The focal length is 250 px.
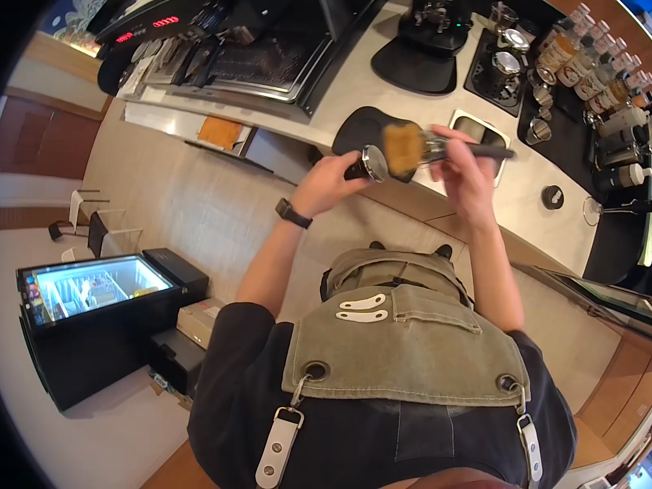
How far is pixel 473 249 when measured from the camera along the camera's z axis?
1.048 feet

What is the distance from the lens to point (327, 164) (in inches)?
14.63

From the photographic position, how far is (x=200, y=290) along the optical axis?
156.5cm

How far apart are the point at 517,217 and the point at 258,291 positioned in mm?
615

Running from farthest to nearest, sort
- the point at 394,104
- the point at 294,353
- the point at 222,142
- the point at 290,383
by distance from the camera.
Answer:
1. the point at 222,142
2. the point at 394,104
3. the point at 294,353
4. the point at 290,383

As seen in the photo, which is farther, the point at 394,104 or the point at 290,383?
the point at 394,104

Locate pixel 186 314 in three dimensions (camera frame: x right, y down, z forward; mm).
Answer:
(-863, 414, 1314)

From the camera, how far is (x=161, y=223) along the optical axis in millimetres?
1753

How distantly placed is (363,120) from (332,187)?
1.665 ft

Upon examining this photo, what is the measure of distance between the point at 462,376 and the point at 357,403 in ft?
0.34

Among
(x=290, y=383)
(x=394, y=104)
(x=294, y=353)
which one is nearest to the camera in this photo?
(x=290, y=383)

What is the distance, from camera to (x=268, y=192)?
1552 mm

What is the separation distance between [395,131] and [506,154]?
45.8 centimetres

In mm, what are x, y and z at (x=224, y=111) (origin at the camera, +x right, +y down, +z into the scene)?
(-321, -403, 647)

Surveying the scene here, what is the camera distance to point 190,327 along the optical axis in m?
1.25

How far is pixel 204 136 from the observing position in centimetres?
74.3

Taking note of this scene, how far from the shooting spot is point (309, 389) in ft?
0.61

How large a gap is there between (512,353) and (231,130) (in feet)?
2.82

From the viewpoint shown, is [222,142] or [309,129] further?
[222,142]

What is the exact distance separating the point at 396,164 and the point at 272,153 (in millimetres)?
773

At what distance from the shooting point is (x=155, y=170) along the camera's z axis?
5.505 feet

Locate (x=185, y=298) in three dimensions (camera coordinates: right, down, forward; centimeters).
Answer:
(-90.6, 33.8, 139.7)
